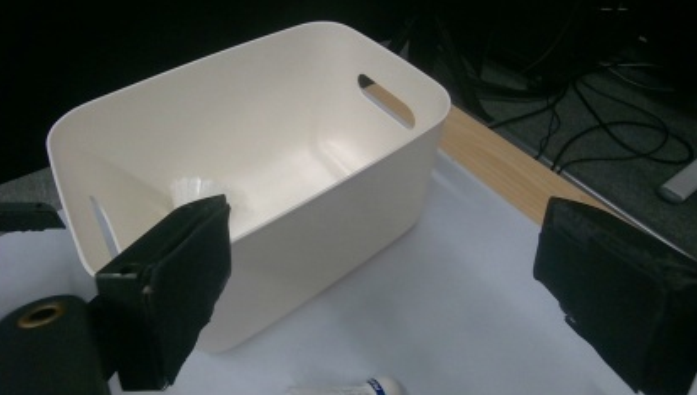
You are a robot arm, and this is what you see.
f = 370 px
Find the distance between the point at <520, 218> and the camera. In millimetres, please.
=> 377 mm.
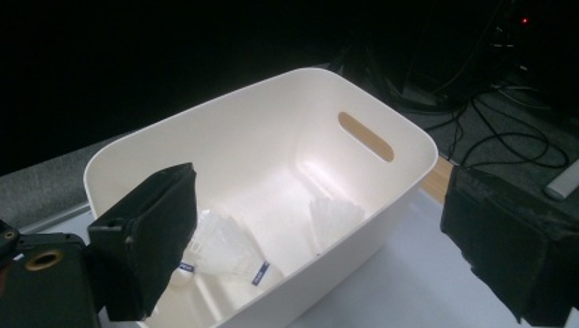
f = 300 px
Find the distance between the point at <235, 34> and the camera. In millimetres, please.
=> 1271 mm.
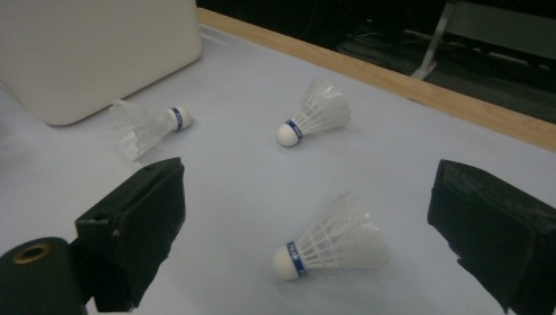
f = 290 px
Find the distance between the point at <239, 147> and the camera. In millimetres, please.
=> 322 mm.
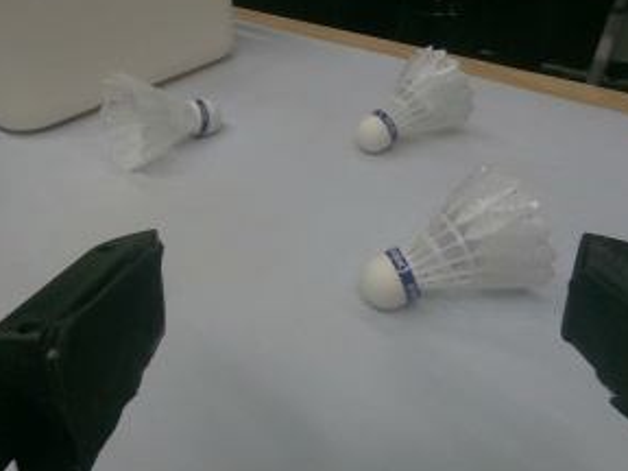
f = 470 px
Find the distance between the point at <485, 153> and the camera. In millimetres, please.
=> 338 mm.
